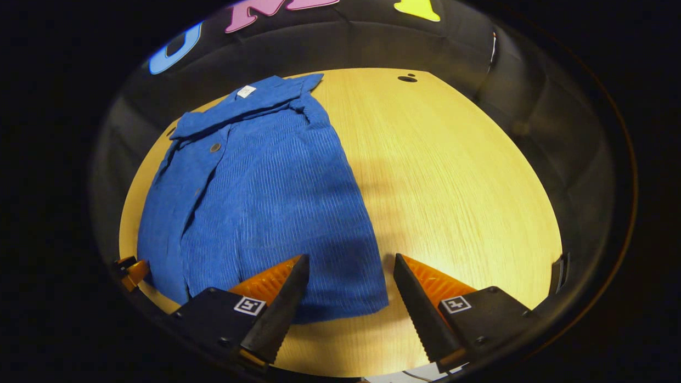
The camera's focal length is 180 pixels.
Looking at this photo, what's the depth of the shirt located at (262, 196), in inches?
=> 6.8 inches or so.
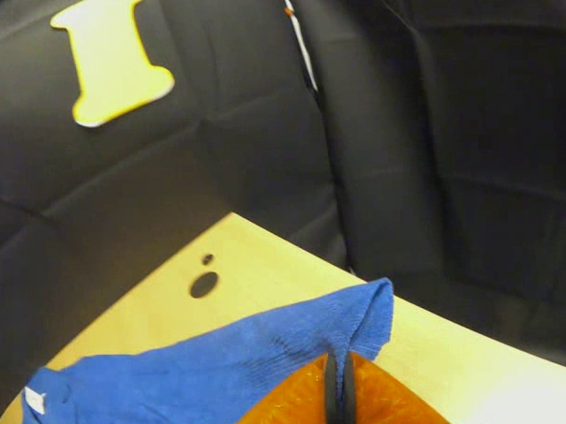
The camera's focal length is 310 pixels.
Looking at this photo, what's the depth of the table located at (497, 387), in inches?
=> 6.2 inches or so.
